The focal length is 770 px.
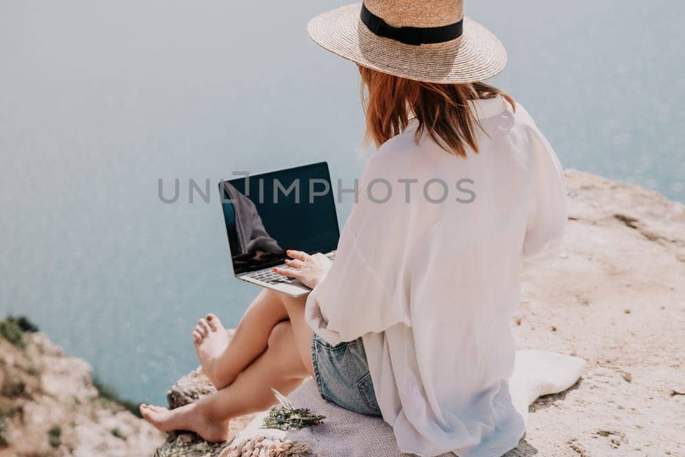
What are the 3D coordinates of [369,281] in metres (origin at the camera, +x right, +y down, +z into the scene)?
(0.06, 0.12, 1.81)

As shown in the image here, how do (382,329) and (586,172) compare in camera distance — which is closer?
(382,329)

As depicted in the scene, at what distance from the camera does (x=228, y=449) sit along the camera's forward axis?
7.02 feet

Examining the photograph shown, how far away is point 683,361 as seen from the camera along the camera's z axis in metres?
2.87

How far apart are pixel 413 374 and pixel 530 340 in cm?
122

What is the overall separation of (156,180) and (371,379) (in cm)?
1802

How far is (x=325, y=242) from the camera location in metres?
2.47

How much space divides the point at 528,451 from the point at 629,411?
0.53m

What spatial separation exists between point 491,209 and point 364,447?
698mm

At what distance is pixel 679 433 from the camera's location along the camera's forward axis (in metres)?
2.44

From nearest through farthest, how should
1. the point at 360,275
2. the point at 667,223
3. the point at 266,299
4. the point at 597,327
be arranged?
the point at 360,275
the point at 266,299
the point at 597,327
the point at 667,223

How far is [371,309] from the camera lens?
184cm

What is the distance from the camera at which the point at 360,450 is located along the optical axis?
201 cm

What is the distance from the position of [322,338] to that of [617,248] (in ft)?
7.37

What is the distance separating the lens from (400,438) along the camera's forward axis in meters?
1.97

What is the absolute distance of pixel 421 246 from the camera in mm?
1821

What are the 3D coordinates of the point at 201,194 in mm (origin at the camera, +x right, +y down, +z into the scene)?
(-593, -146, 3204)

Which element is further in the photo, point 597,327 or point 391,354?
point 597,327

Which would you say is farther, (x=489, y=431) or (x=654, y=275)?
(x=654, y=275)

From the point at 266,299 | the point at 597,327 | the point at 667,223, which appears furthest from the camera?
the point at 667,223

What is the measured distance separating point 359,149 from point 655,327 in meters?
1.72

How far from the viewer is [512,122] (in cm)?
192

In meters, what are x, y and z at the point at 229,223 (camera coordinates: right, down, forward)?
(-0.36, -0.02, 2.40)
